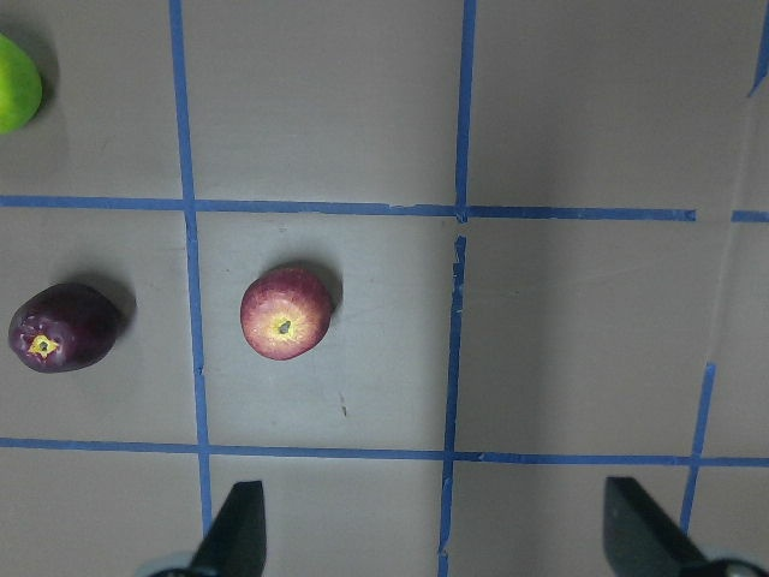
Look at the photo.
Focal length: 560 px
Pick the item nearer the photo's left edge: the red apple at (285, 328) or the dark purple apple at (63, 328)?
the dark purple apple
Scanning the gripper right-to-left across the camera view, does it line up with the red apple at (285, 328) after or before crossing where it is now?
after
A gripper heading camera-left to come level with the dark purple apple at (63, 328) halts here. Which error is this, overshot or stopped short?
stopped short
